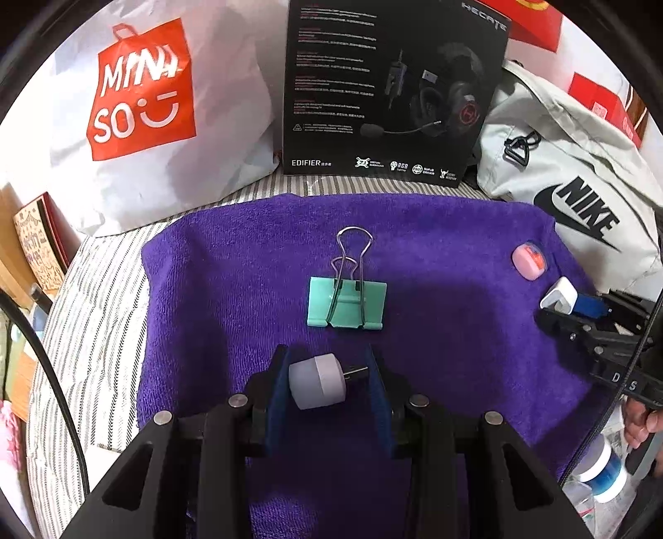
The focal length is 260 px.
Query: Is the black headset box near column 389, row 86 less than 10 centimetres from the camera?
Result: no
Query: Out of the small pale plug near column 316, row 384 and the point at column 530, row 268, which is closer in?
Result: the small pale plug near column 316, row 384
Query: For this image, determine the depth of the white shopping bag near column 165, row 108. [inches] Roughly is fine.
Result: 4 inches
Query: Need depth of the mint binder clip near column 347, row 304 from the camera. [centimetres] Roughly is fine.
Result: 13 centimetres
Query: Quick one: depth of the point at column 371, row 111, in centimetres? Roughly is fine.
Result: 19 centimetres
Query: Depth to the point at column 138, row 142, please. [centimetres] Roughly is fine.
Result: 11 centimetres
